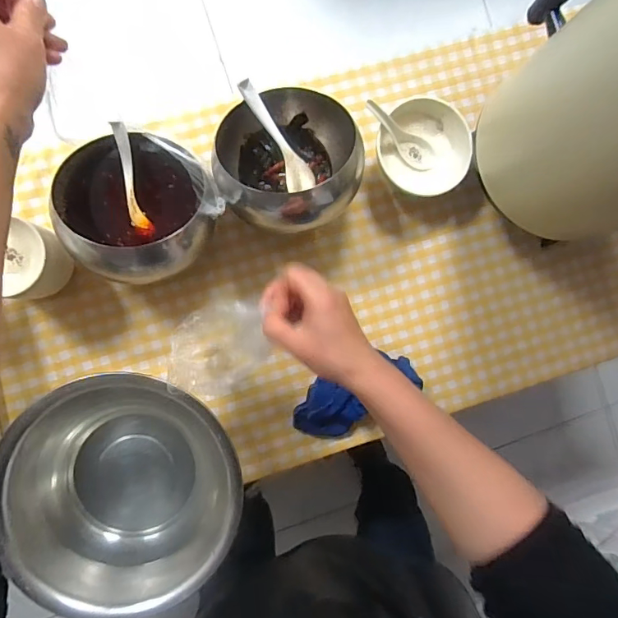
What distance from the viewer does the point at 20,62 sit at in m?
0.336

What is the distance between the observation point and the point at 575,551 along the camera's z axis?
381 millimetres

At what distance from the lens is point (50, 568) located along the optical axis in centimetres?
54.2

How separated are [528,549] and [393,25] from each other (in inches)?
62.15

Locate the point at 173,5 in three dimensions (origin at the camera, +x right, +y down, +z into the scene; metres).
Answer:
(-0.383, -0.860, 1.343)

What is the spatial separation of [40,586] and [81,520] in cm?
7.4

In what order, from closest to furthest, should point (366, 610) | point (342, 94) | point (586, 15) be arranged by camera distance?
point (586, 15) → point (366, 610) → point (342, 94)

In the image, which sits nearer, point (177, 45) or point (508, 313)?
point (508, 313)

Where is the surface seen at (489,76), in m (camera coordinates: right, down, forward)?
(0.253, -0.327, 0.666)

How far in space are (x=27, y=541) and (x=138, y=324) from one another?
276 millimetres

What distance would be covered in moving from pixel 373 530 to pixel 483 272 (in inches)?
24.52

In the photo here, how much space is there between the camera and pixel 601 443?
1.528m

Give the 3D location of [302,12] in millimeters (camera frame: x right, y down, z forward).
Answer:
(-18, -874, 1398)

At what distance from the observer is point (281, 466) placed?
0.640m

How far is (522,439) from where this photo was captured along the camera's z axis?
5.062ft

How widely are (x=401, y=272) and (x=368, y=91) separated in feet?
0.827

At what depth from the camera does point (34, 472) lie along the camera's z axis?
22.24 inches

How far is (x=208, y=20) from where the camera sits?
4.351ft

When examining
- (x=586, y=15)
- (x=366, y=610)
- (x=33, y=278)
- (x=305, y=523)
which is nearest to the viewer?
(x=586, y=15)

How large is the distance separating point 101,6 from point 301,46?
58.0cm

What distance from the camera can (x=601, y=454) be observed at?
4.967 feet

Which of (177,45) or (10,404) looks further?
(177,45)

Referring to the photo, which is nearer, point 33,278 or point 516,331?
point 33,278
